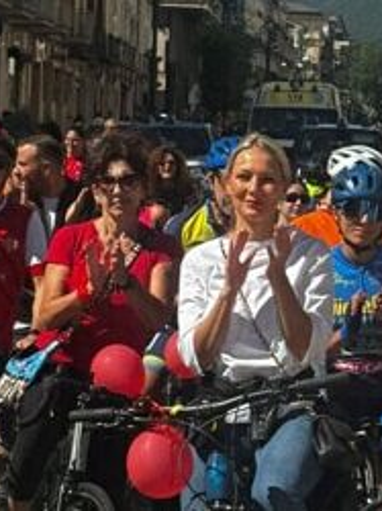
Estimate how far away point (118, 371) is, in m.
6.449
